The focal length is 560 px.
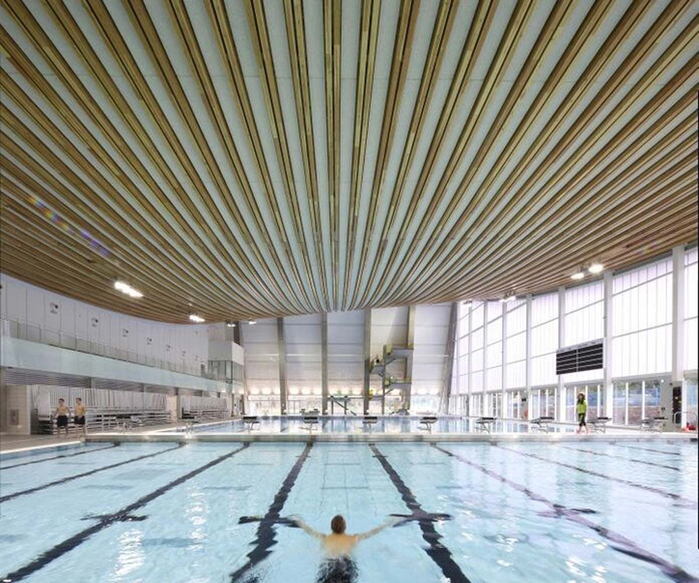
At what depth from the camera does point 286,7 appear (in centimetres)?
390

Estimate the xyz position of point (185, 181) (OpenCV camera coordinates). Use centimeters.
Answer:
(-216, -144, 737)

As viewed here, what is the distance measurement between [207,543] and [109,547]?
2.74 feet

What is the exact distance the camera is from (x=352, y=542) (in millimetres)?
4832

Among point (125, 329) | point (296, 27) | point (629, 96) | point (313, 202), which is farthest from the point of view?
point (125, 329)

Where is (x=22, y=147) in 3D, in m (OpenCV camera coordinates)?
(-3.55, -1.56, 6.08)

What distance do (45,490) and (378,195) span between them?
6065 mm

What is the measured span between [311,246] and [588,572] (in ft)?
26.7

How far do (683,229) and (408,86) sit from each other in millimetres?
9787

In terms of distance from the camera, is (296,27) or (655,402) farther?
(655,402)

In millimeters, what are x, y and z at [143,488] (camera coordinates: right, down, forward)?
(-2812, 2677, 7629)

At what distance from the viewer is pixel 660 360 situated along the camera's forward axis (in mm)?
16438

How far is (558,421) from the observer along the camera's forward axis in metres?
22.1

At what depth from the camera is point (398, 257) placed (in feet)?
41.7

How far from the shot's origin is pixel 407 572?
14.6 feet

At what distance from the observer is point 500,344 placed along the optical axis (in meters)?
28.5

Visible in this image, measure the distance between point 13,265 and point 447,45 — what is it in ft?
37.4

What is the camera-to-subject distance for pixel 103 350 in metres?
18.3

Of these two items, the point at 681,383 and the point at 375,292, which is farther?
the point at 375,292

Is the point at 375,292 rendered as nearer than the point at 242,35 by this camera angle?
No

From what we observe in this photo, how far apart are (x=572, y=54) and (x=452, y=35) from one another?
3.36ft

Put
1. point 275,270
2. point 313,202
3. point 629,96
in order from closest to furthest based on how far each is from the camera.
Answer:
point 629,96, point 313,202, point 275,270

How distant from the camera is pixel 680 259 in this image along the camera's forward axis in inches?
597
